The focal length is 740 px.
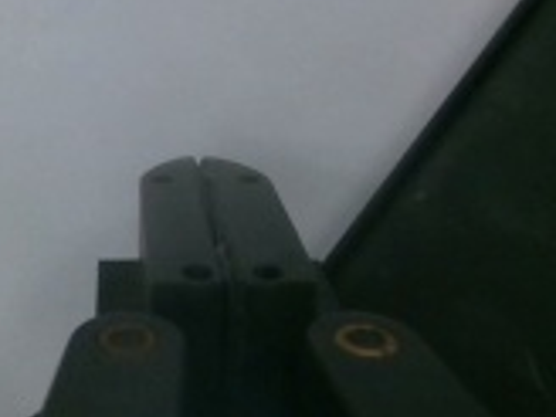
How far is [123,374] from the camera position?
0.062 m

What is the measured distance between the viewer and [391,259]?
95 mm

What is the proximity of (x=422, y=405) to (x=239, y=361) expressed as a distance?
2.0cm

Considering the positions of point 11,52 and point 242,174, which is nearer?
point 242,174

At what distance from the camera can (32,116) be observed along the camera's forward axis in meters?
0.118

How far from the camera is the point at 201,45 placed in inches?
4.64

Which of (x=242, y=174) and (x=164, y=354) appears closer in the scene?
(x=164, y=354)

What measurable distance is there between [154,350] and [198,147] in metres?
0.055

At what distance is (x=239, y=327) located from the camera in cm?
7.5

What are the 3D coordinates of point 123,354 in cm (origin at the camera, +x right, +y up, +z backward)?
(-1.4, -1.3, -6.5)

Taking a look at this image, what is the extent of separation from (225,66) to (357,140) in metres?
0.024

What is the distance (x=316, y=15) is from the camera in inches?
4.62

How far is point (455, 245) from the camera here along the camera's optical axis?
95 millimetres

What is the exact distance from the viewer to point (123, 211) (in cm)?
11.5

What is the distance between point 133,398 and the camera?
0.197 ft

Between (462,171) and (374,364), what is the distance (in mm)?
37

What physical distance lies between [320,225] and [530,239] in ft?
0.080

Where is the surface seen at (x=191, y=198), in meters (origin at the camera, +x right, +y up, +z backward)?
(-0.011, 0.001, -0.088)

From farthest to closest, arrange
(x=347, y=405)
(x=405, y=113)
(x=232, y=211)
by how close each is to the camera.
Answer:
(x=405, y=113)
(x=232, y=211)
(x=347, y=405)

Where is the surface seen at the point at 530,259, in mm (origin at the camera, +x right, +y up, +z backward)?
(29, -6, -94)

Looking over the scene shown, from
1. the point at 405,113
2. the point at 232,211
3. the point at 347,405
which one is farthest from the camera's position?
the point at 405,113

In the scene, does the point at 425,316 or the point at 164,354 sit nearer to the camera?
the point at 164,354

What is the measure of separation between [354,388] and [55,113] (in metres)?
0.075
